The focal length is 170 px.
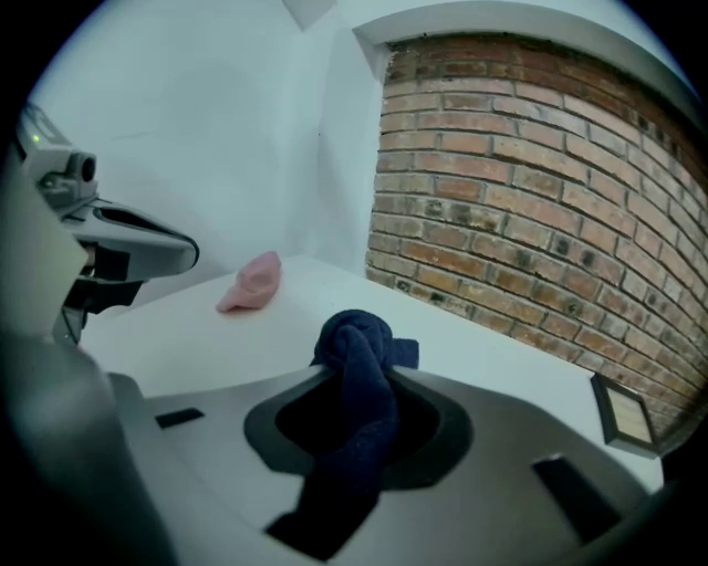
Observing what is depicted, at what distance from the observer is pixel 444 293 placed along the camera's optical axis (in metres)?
0.434

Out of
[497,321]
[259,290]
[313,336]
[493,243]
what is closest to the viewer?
[313,336]

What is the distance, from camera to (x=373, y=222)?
0.497m

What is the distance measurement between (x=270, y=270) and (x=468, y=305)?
0.469 m

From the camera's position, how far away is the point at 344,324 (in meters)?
0.115

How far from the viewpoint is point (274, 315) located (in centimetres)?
20.0

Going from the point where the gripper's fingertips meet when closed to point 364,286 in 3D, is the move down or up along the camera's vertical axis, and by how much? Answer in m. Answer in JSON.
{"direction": "up", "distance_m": 0.046}

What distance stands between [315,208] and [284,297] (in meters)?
0.226

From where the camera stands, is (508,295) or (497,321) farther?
(497,321)

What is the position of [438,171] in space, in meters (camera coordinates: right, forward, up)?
(0.193, 0.345, 0.274)

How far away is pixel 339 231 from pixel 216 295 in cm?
31.9

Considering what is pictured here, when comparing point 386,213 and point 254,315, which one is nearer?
point 254,315

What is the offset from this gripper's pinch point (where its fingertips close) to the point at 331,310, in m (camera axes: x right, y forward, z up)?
(-0.032, 0.116, 0.016)

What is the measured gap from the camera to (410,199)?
1.340 feet

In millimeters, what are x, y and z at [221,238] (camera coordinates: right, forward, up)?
(-330, 324, 107)

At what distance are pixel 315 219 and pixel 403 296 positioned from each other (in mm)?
262

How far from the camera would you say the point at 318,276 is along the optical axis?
307mm

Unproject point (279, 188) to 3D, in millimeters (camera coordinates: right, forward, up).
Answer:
(-201, 359, 235)

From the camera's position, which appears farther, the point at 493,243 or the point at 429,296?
the point at 429,296

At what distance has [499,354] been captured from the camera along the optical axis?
161 mm

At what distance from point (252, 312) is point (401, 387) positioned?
208 mm

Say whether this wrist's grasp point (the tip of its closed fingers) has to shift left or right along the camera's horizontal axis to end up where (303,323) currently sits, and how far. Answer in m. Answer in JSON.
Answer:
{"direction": "left", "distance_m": 0.061}

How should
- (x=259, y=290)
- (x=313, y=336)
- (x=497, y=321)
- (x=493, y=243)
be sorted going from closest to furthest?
(x=313, y=336), (x=259, y=290), (x=493, y=243), (x=497, y=321)

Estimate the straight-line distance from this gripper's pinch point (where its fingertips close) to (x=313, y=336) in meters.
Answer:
0.083

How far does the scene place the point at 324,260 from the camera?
43.5 centimetres

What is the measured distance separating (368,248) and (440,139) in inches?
14.54

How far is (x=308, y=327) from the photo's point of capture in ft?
0.615
